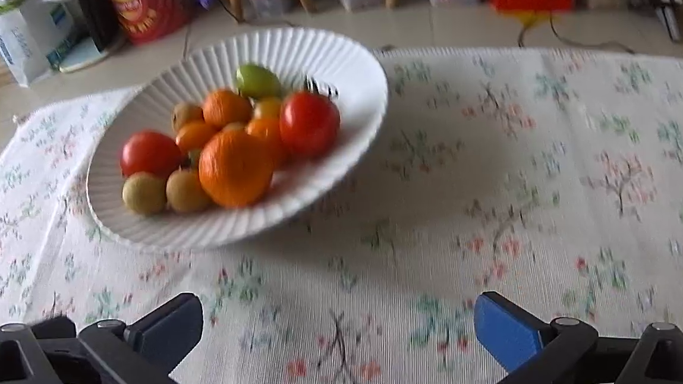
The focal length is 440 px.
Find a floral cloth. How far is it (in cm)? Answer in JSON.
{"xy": [610, 191], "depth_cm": 23.8}
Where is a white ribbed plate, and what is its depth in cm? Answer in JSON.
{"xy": [333, 59], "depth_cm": 30.6}
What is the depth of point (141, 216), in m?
0.247
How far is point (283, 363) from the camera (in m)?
0.204
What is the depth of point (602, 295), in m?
0.195
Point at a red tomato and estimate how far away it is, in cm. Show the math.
Position in the image: (310, 121)
Endpoints: (301, 155), (316, 93)
Apparent span = sqrt((316 - 301)^2 + (155 - 93)^2) = 64 px
Physical span: about 3.5 cm
Depth = focal length * physical span / apparent span = 440 * 3.5 / 64 = 24.1 cm
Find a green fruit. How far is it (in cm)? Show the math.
Position in the image: (254, 81)
Endpoints: (236, 81), (279, 81)
Apparent span = 279 - 236 = 43 px
Physical span: about 3.1 cm
Depth = focal length * physical span / apparent span = 440 * 3.1 / 43 = 31.7 cm
